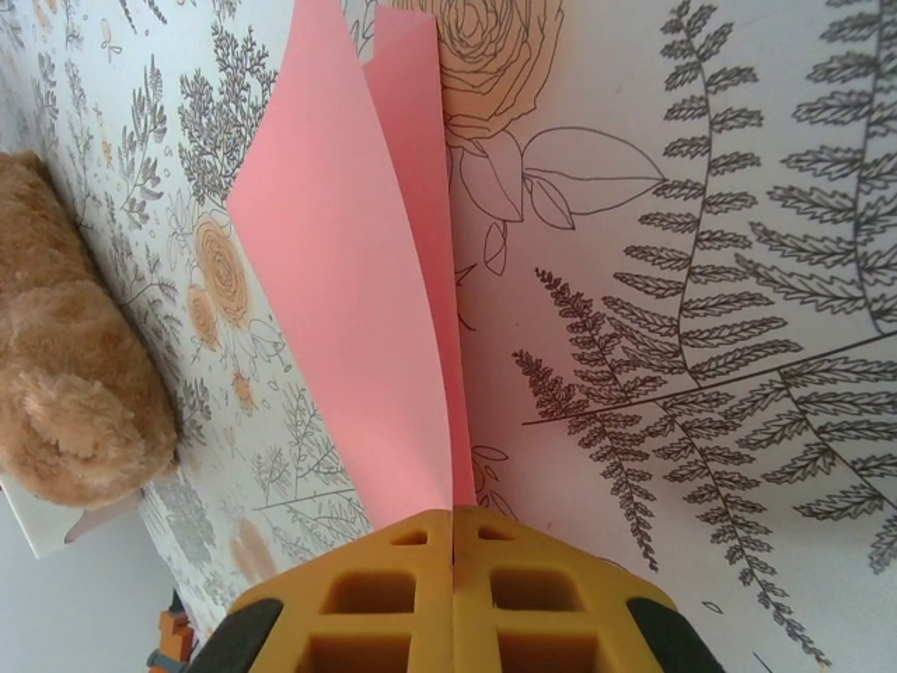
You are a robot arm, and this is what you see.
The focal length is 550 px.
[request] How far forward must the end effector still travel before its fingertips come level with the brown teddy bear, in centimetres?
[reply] 13.8
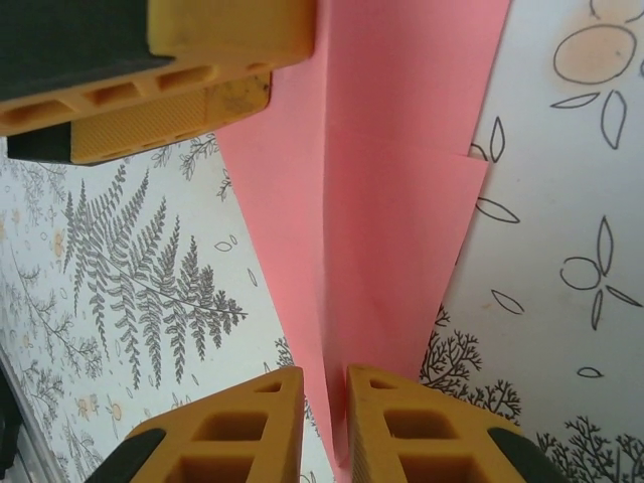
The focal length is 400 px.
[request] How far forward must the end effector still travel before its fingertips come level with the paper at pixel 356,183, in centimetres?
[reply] 3.2
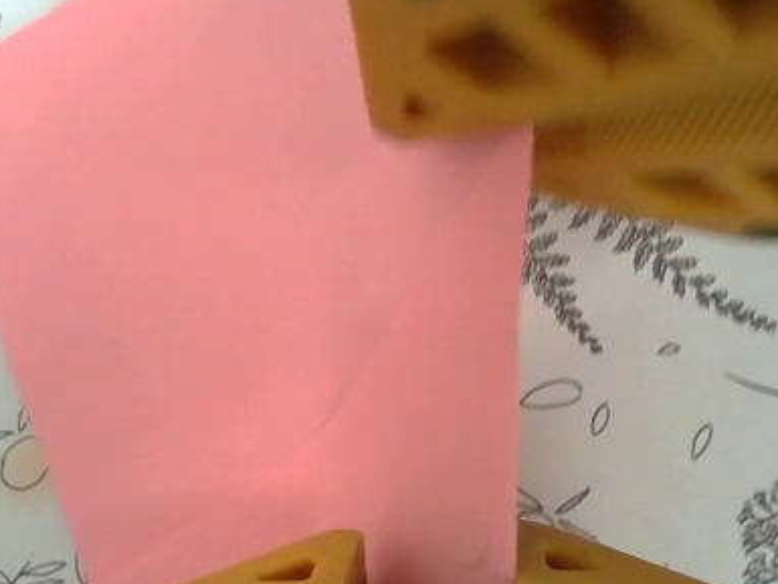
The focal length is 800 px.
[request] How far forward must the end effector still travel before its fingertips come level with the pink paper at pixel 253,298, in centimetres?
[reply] 4.7
